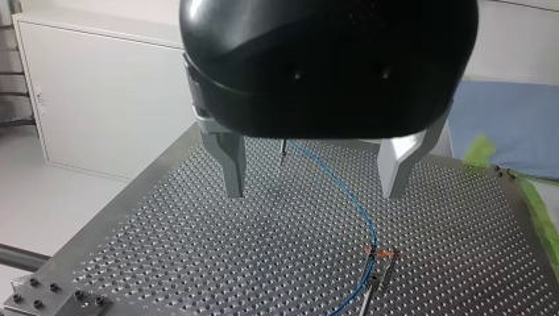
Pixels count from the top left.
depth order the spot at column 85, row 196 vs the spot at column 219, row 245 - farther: the spot at column 85, row 196
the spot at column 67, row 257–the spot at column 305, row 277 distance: 14.1 inches
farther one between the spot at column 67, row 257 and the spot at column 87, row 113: the spot at column 87, row 113
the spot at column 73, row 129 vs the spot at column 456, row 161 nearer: the spot at column 456, row 161
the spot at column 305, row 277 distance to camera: 24.5 inches
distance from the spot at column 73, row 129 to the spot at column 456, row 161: 64.8 inches
